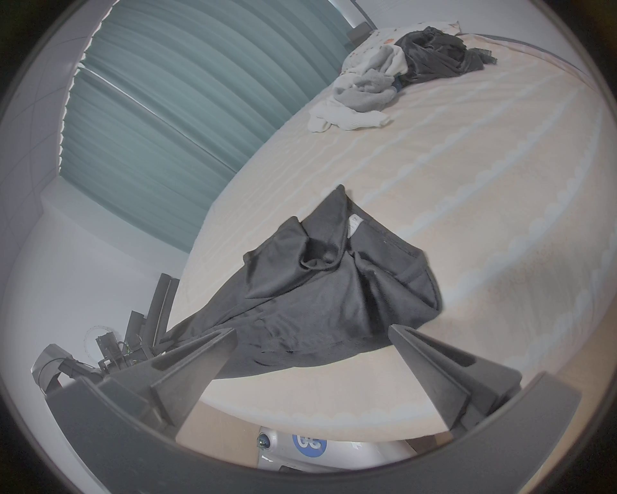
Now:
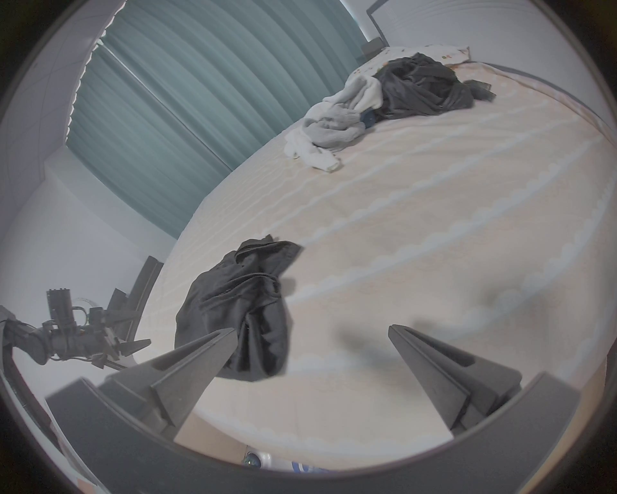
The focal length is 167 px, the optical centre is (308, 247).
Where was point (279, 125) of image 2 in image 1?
[279, 121]
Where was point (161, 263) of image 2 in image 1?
[176, 279]
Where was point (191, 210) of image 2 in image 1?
[199, 221]
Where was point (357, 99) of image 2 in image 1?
[386, 66]
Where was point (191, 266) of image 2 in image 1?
[221, 261]
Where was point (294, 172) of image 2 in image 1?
[332, 140]
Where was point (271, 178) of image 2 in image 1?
[302, 153]
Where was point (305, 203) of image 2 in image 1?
[368, 155]
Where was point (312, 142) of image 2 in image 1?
[349, 106]
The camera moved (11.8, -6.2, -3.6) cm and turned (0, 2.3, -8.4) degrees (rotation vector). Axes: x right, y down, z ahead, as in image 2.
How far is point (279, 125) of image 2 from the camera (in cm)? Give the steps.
Same point in image 1: (279, 121)
Lens distortion: too large to triangulate
Depth by eye ≈ 127.7 cm
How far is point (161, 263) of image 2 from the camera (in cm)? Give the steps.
Same point in image 1: (176, 279)
Lens distortion: too large to triangulate
Depth by eye ≈ 191.3 cm
